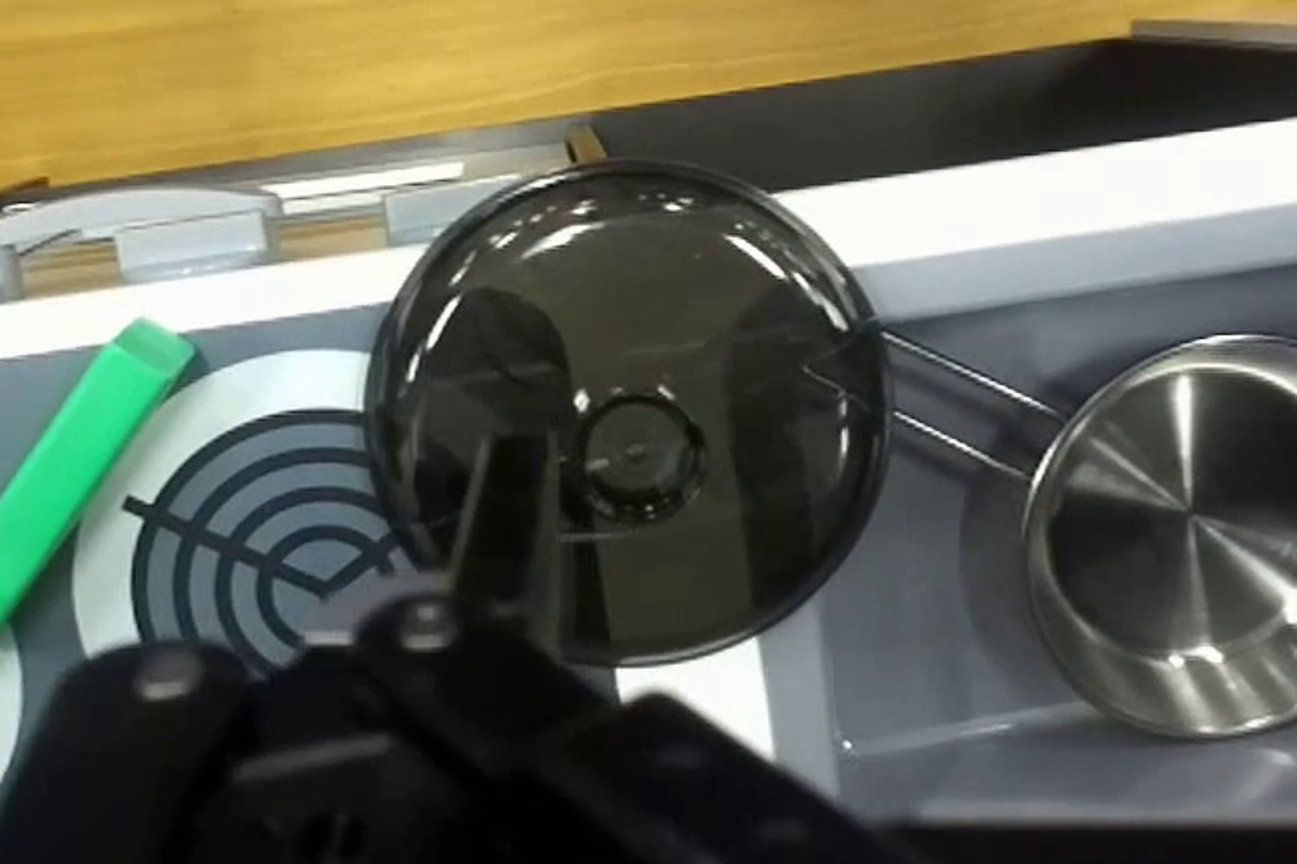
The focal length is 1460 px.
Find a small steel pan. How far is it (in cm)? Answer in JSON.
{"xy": [1208, 545], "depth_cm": 44.0}
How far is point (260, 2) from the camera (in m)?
0.835
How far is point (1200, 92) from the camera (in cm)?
69.0
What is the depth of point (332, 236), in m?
0.373
